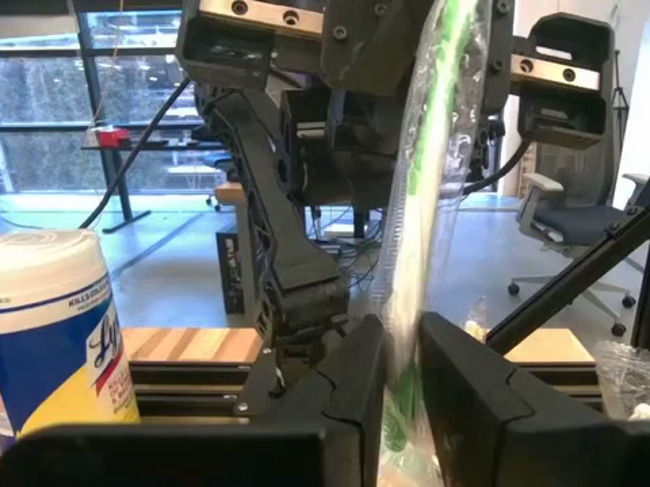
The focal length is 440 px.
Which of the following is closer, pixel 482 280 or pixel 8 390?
pixel 8 390

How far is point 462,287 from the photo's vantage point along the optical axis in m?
2.701

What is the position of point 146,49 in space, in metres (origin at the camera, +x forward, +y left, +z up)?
(4.504, 1.750, 1.924)

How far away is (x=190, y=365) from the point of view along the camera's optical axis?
0.538 meters

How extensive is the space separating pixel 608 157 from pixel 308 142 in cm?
279.8

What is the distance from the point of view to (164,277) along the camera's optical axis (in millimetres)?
3076

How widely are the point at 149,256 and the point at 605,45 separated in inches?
143.55

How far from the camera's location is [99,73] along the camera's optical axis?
464.0 centimetres

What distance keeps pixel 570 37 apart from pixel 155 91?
4.963 metres

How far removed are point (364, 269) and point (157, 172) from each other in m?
2.915

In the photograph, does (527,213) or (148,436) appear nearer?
(148,436)

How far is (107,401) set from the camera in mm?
384

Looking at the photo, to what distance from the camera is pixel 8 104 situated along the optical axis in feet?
15.919

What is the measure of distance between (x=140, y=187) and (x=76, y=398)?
4.678 m

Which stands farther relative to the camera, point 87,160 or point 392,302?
point 87,160

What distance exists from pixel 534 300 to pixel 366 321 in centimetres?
36.5

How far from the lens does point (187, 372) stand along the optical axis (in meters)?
0.524

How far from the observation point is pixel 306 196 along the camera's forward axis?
0.319 m

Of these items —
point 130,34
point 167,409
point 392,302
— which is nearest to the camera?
point 392,302

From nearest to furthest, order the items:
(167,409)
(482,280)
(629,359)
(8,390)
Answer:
1. (629,359)
2. (8,390)
3. (167,409)
4. (482,280)

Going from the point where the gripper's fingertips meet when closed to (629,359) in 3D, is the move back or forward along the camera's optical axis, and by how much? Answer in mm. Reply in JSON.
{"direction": "forward", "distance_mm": 68}

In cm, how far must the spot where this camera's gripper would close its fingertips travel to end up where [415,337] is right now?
0.9

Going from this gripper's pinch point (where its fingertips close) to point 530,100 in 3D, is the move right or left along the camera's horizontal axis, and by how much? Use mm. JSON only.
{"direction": "right", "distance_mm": 73}

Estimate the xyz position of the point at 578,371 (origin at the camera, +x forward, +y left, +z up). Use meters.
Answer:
(0.470, -0.289, -0.146)

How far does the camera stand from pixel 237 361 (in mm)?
540

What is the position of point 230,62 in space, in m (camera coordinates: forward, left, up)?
(0.176, 0.036, 0.071)

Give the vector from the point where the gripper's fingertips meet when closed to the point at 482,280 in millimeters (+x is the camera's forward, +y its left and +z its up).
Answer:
(2689, -1019, -225)
